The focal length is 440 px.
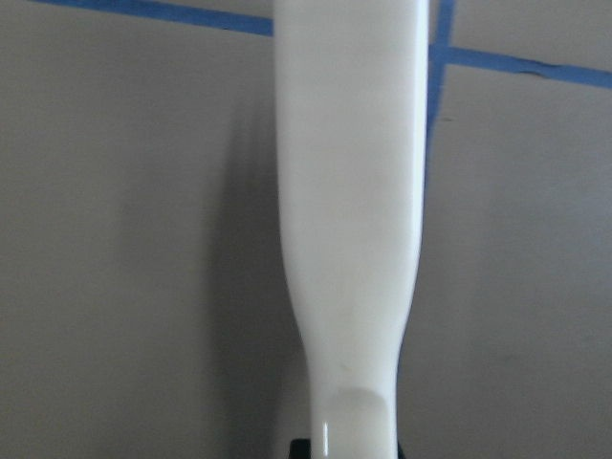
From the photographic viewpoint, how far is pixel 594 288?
0.873ft

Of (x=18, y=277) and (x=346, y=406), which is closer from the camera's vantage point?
(x=346, y=406)

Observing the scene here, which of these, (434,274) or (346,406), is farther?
(434,274)

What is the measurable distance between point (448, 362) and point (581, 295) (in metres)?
0.091

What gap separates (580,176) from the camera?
26.6cm

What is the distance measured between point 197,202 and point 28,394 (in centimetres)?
14.6

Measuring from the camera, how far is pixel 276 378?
25.7 cm

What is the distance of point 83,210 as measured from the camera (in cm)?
25.3

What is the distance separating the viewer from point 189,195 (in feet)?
0.839

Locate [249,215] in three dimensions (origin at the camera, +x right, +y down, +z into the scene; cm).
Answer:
(-3.4, -0.7, 25.7)

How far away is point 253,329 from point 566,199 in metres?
0.202

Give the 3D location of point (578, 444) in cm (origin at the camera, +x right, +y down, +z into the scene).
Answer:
(16.3, 13.0, 26.4)

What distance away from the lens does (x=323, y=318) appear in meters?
0.122

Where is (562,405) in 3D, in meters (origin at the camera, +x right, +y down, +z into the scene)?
(0.153, 0.107, 0.264)

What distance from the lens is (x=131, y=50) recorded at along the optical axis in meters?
0.255

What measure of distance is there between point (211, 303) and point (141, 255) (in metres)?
0.049

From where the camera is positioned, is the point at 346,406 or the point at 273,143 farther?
the point at 273,143

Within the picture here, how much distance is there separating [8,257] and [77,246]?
40 millimetres

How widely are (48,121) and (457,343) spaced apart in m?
0.270

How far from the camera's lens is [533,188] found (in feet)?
0.869

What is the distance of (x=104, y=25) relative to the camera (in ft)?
0.835
